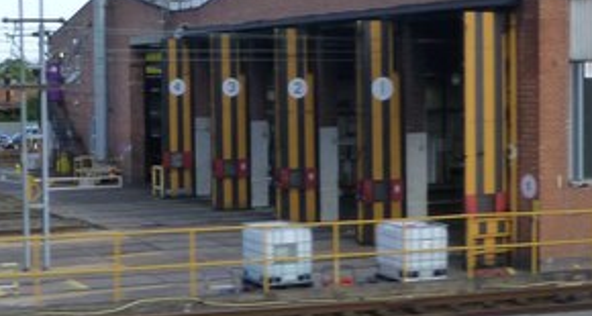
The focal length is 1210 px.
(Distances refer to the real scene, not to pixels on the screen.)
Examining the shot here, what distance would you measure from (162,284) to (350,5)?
36.8 feet

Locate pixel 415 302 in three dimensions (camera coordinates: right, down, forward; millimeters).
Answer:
(1753, 2121, 17851)

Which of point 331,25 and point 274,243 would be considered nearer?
point 274,243

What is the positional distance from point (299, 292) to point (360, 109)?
908 centimetres

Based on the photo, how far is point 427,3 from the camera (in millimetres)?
25775

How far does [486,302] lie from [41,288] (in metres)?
7.87

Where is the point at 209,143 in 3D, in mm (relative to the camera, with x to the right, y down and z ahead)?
(-2829, -470, 39460)

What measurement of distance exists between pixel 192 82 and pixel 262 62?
4806 mm

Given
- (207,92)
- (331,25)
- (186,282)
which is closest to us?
(186,282)

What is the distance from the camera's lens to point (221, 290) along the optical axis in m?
20.4

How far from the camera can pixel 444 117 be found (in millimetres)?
35646

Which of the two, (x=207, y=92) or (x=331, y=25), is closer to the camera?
(x=331, y=25)

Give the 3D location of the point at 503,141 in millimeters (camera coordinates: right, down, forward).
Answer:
(4096, -324, 23866)

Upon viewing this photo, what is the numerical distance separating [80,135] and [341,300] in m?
35.0

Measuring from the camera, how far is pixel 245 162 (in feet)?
115

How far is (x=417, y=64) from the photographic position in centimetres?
2745

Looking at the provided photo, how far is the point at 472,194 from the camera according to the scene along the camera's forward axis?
927 inches

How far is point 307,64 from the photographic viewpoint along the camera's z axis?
29900mm

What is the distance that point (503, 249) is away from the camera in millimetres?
21817

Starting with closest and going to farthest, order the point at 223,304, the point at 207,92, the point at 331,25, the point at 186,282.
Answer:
the point at 223,304, the point at 186,282, the point at 331,25, the point at 207,92

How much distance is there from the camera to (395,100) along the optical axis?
2599 centimetres

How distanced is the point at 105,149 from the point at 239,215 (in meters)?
15.2

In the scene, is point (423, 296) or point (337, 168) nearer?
point (423, 296)
